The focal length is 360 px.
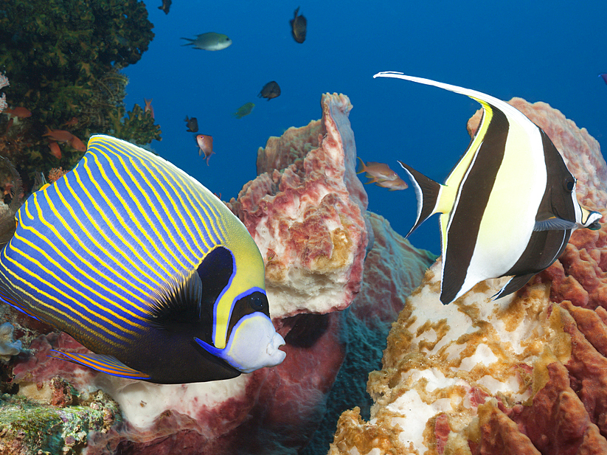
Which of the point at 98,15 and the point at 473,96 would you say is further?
the point at 98,15

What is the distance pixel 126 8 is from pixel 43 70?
182 cm

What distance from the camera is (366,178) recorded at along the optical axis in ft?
21.0

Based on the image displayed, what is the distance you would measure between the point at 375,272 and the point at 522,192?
2.63 m

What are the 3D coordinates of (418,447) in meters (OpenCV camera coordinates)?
(0.44, 0.85, 1.37)

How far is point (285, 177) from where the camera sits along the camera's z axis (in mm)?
2167

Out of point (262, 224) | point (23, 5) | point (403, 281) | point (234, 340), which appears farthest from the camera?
point (23, 5)

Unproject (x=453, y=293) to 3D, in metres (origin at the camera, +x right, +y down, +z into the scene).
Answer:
(0.51, 0.22, 1.21)

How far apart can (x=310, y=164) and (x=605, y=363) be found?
1.62 m

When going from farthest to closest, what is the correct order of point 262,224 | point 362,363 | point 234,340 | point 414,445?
point 362,363 → point 262,224 → point 414,445 → point 234,340

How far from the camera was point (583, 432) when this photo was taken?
1.08 m

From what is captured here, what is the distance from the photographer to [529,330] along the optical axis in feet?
4.98

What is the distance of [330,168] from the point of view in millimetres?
2165

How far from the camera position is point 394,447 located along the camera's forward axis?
1.36 meters

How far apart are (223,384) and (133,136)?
4.61 m

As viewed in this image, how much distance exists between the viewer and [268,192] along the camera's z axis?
7.81 ft

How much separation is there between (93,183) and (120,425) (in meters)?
1.42

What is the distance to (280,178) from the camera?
7.66ft

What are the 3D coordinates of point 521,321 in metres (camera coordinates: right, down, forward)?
(0.95, 0.41, 1.56)

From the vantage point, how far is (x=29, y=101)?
476 cm

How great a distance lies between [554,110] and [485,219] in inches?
85.9

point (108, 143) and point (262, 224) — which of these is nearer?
point (108, 143)

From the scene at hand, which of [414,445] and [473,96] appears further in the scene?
[414,445]
